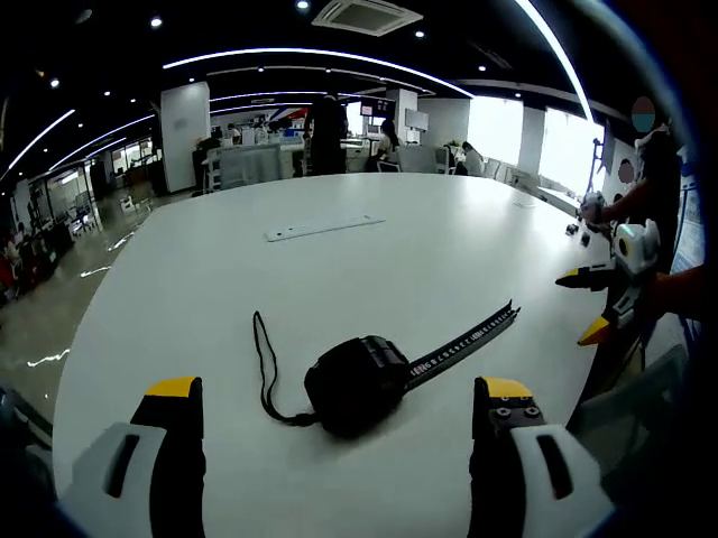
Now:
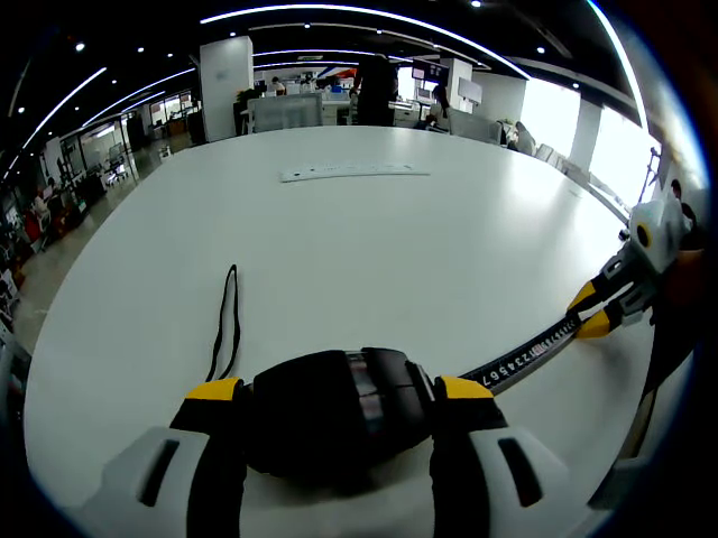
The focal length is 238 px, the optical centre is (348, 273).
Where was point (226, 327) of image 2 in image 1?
[264, 355]
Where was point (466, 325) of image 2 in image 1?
[424, 329]
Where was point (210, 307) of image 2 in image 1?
[246, 343]
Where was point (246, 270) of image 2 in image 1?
[266, 315]
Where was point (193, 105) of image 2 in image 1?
[153, 153]
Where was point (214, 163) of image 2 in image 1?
[199, 222]
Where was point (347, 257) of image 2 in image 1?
[336, 297]
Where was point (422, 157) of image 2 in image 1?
[377, 203]
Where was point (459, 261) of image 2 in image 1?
[415, 288]
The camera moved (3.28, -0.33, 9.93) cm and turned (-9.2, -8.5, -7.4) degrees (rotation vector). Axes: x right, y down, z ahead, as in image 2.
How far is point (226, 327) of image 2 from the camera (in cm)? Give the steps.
Match in image 1: (264, 355)
Lens distortion: too large to triangulate
Depth ~ 17.0 cm
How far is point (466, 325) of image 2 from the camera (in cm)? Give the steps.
Match in image 1: (424, 329)
Lens distortion: too large to triangulate
Depth ~ 18.2 cm
